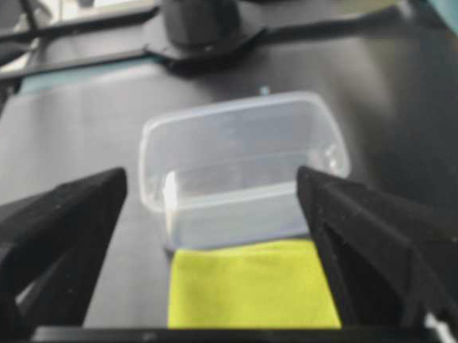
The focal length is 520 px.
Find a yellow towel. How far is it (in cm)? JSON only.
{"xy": [266, 285], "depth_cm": 40.7}
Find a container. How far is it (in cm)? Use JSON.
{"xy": [219, 164], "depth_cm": 51.8}
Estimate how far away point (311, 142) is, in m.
0.520
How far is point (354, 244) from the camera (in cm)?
10.9
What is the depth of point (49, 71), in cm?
69.0
